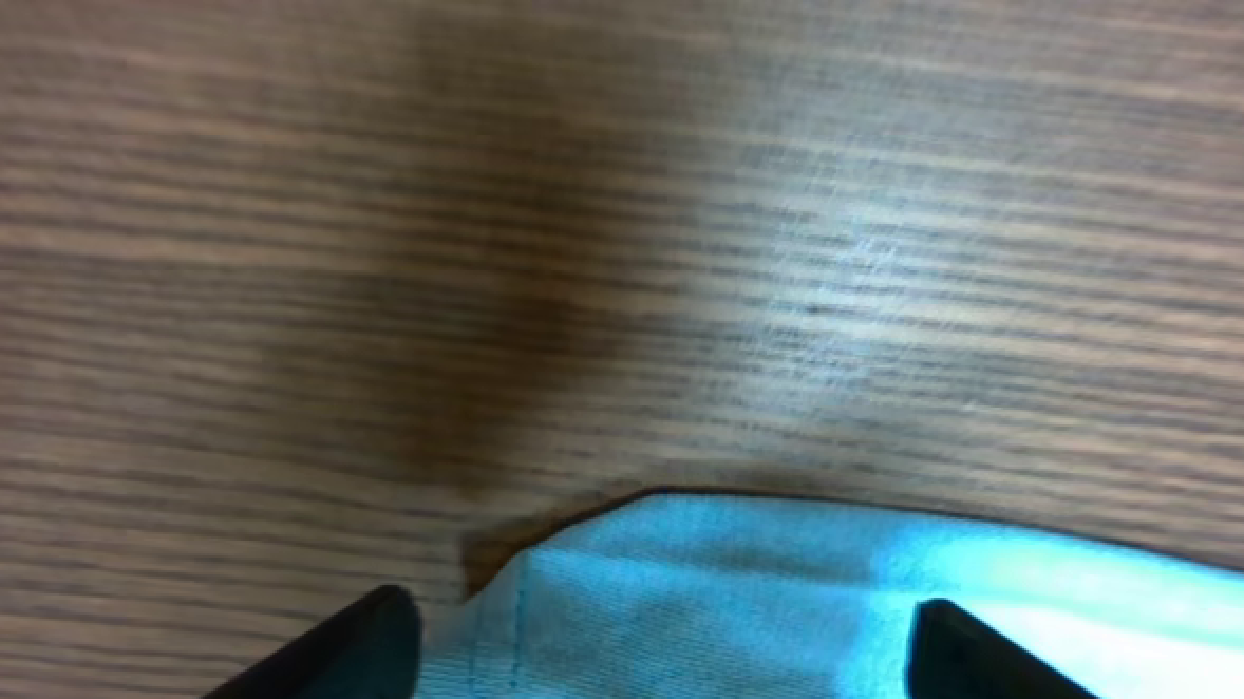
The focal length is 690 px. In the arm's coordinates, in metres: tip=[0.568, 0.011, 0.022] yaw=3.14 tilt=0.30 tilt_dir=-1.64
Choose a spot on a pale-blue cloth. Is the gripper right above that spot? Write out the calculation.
Pale-blue cloth: at (683, 634)
Going straight down, the gripper lands at: (661, 561)
Offset right in the image ≈ 0.004 m
Offset up in the image ≈ -0.013 m
Image right, in the arm's axes = (cos(yaw), sin(yaw)) = (cos(3.14), sin(3.14)) = (-1.000, 0.002)
Image up, in the arm's axes = (-sin(yaw), cos(yaw)) = (-0.002, -1.000)
Move = offset right · image right + offset up · image up = 0.004 · (-1.000, 0.002) + (-0.013) · (-0.002, -1.000) = (-0.004, 0.013) m
New position = tip + move = (0.568, 0.011) + (-0.004, 0.013) = (0.564, 0.024) m
Distance to move = √((-0.004)² + 0.013²) = 0.014 m
Lined up (within 0.02 m)? 0.014 < 0.02, so yes
